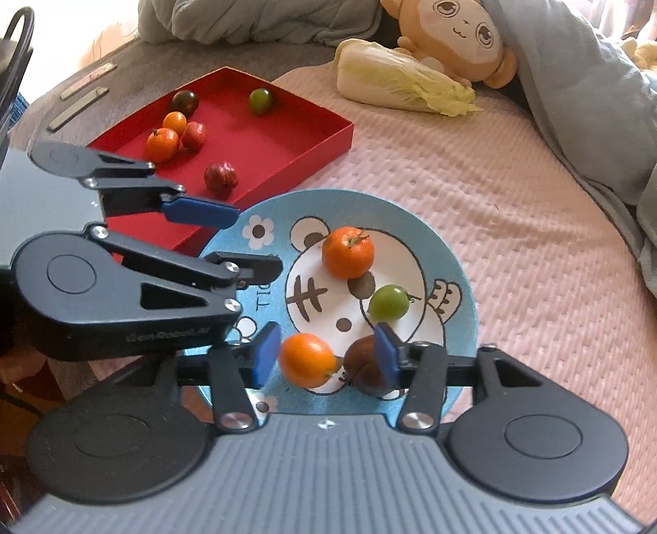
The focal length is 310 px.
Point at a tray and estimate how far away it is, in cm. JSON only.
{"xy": [281, 147], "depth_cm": 31.0}
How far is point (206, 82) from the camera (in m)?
0.358
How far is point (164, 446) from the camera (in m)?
0.044
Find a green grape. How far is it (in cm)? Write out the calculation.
Pixel: (391, 301)
Edge pixels: (369, 303), (409, 303)
Size in the image = 409 - 369 = 40 px
True size ≈ 2.8 cm
Distance = focal length × true size / size in the image = 310 × 2.8 / 40 = 21.7 cm
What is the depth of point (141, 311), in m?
0.082
